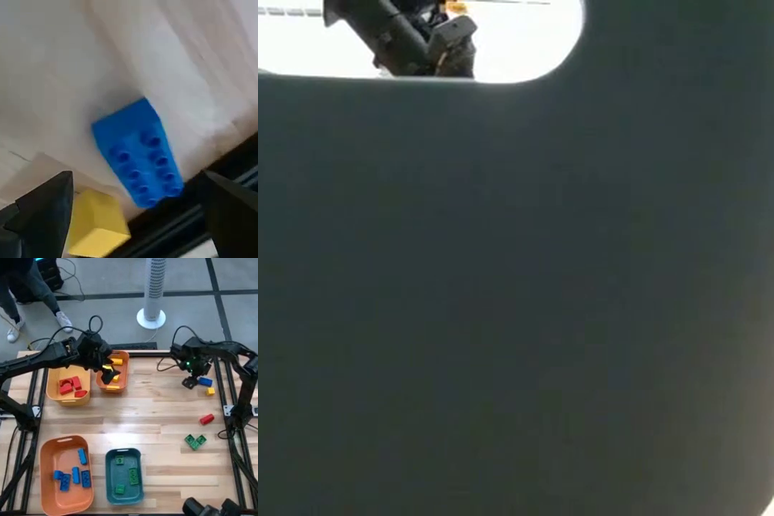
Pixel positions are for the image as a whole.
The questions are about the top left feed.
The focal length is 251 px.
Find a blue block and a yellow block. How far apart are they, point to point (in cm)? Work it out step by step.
Blue block: at (141, 157), depth: about 12.5 cm
Yellow block: at (96, 225), depth: about 14.6 cm
Difference across the image: about 4.8 cm
Depth difference = 14.6 - 12.5 = 2.1 cm
Straight-line distance = sqrt(difference across the image^2 + depth difference^2) = sqrt(4.8^2 + 2.1^2) = 5.2 cm
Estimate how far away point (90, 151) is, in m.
0.14
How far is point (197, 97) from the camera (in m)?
0.13
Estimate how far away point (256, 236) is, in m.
0.07
